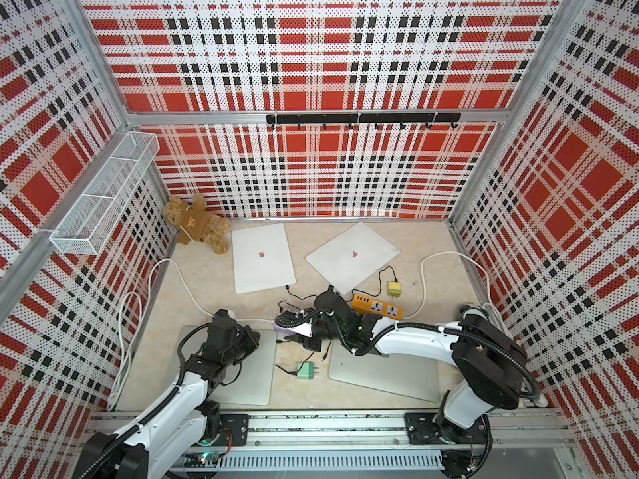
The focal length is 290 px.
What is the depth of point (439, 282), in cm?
104.5
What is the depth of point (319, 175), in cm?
113.4
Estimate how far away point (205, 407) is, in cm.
65.4
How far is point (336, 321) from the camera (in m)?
0.644
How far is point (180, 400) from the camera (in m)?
0.532
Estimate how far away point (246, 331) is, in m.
0.778
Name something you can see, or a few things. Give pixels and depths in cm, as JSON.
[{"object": "green charger adapter", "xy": [307, 369], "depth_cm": 82.7}, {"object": "white wire mesh shelf", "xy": [92, 214], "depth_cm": 72.5}, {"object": "brown teddy bear", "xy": [193, 221], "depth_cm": 111.7}]
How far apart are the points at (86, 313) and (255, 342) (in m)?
0.446
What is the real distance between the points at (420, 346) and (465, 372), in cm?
8.1
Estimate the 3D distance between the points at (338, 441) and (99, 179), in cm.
90.8
